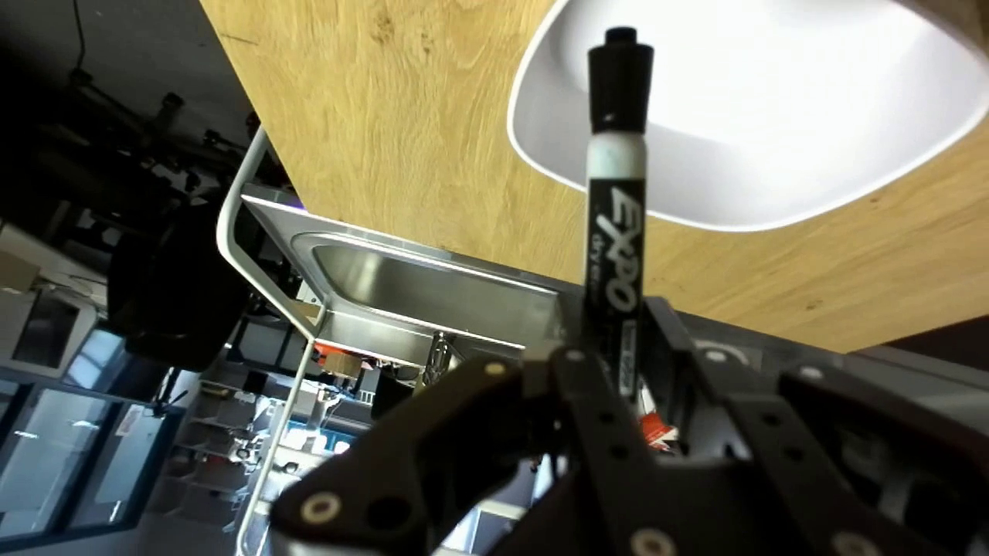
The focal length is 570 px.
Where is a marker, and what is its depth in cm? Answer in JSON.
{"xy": [620, 60], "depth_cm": 15.0}
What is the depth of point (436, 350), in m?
1.116
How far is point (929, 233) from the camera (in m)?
0.404
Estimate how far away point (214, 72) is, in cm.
194.7
